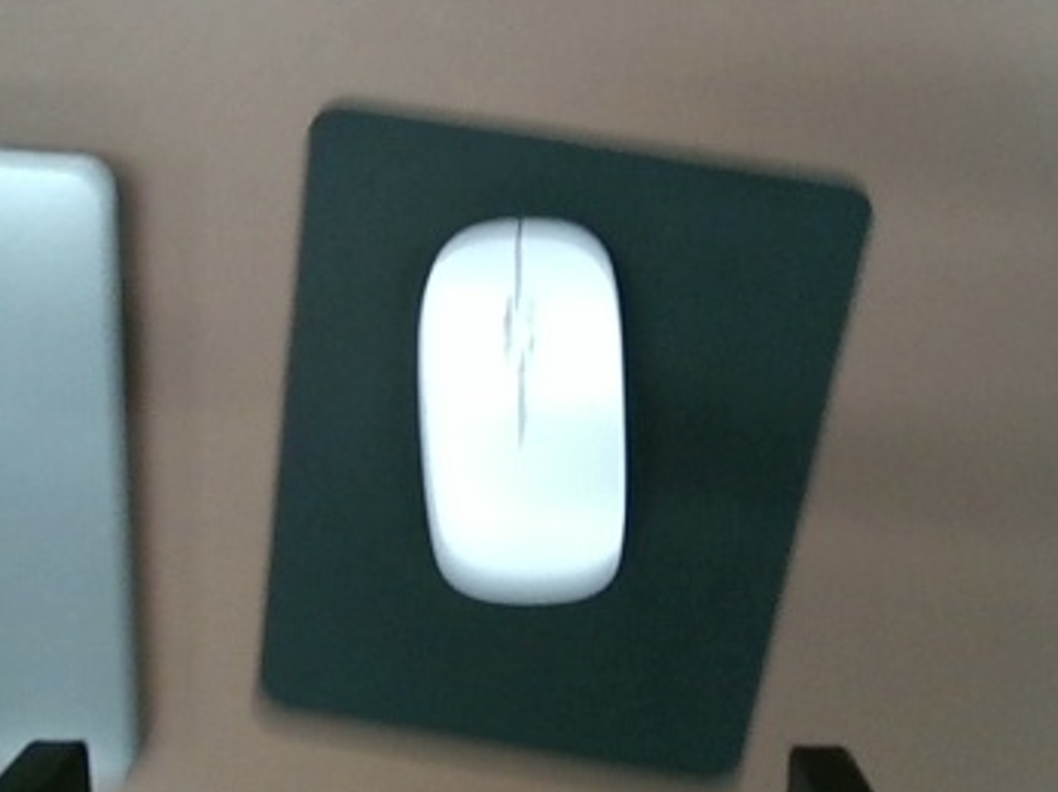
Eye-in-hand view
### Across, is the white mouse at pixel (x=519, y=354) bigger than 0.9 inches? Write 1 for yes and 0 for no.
1

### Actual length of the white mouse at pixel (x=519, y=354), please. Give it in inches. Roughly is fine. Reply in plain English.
The real-world length of the white mouse at pixel (x=519, y=354) comes to approximately 4 inches.

